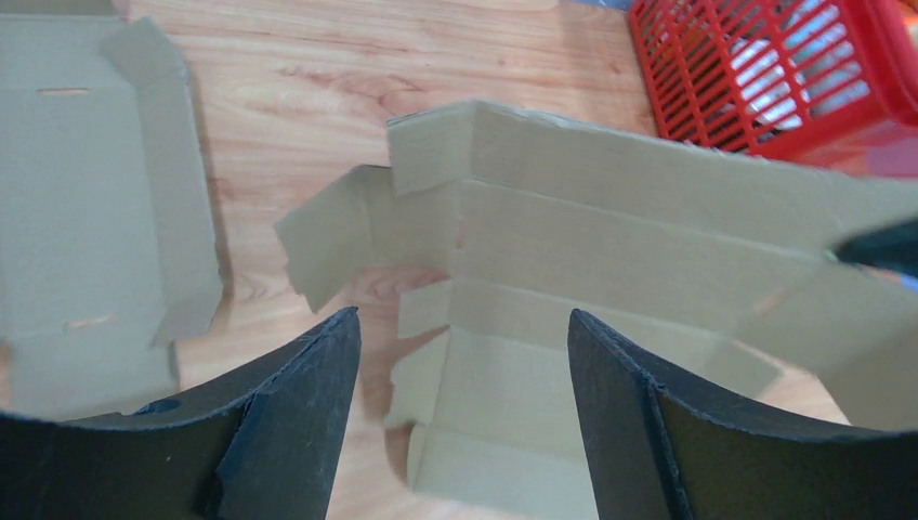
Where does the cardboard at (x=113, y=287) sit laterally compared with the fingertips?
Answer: 24.3 centimeters left, roughly.
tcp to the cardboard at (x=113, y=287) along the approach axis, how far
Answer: Around 10.7 centimeters forward.
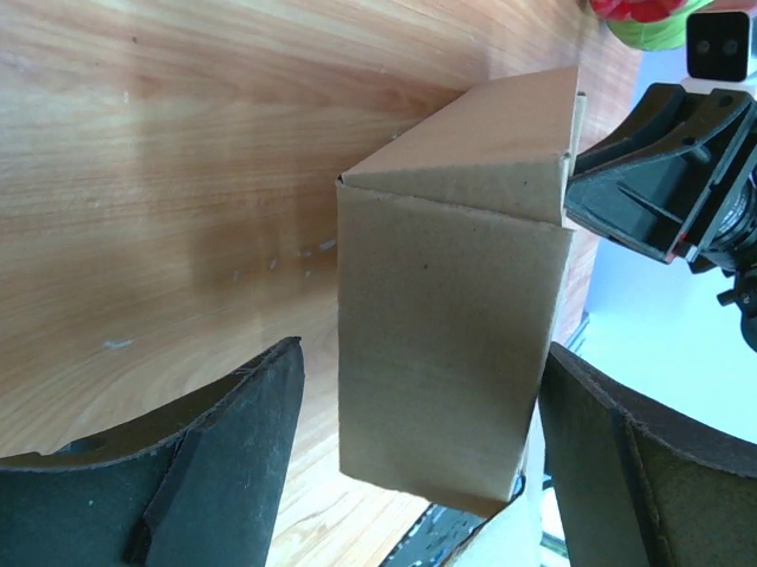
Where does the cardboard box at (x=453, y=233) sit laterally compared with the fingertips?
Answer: 0.8 centimeters right, roughly.
